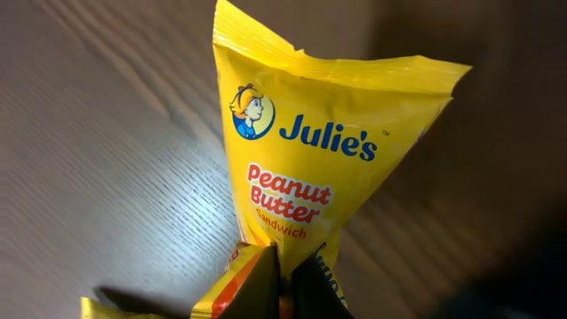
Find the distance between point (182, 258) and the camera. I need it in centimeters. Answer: 21.9
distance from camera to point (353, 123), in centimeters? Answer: 8.2
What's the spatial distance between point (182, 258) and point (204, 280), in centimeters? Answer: 2.4
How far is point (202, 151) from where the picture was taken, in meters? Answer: 0.204
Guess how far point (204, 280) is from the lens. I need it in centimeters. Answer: 22.0
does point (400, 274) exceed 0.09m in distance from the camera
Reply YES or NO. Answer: YES
